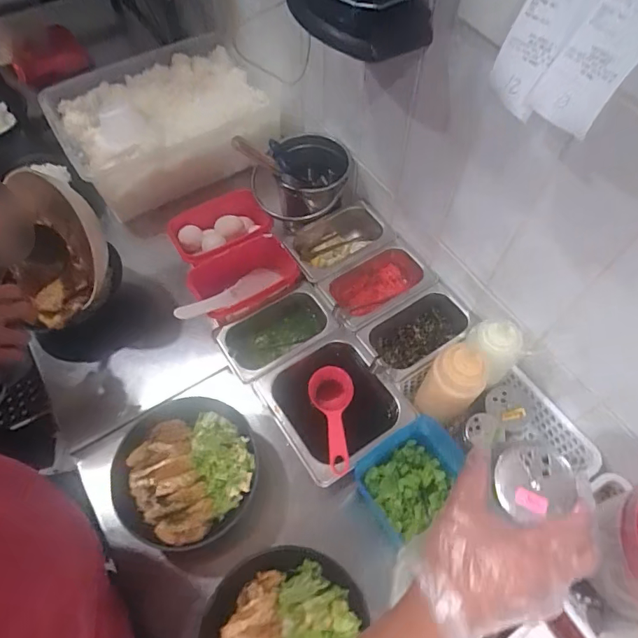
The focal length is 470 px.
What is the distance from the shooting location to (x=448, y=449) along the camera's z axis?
58.3cm

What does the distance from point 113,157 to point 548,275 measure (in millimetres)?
739

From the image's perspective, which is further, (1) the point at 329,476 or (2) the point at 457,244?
(2) the point at 457,244

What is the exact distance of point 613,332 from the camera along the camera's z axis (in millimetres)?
516

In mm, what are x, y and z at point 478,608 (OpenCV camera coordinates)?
(115, 209, 341)

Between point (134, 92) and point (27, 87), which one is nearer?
point (134, 92)

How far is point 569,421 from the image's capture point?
2.106ft

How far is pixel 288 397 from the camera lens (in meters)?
0.688

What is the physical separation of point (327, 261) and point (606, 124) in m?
0.473

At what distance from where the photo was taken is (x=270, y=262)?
30.84 inches

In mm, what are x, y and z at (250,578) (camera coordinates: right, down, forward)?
(-81, 306, 556)

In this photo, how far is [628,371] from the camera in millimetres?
522

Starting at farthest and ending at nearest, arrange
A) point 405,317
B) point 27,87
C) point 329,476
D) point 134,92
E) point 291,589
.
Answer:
point 27,87 > point 134,92 > point 405,317 > point 329,476 > point 291,589

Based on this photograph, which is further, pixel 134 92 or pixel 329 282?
pixel 134 92

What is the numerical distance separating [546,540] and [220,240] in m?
0.597

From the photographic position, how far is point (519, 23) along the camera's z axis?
0.369m

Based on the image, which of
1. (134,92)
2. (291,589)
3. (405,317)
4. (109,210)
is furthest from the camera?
(134,92)

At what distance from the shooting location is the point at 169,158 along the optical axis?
805 mm

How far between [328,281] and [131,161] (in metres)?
0.412

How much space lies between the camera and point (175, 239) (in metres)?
0.761

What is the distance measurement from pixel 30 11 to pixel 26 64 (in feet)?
0.538

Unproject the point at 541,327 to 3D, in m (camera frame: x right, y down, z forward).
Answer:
(0.287, 0.011, 0.608)

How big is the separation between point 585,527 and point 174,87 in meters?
0.965
